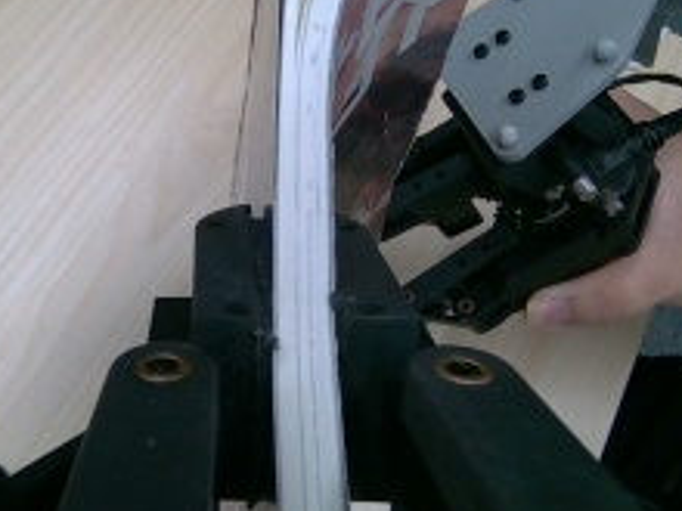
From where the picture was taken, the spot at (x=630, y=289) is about 0.262 m away.
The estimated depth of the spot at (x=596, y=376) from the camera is 0.365 m.
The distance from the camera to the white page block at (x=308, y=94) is 0.088 m.
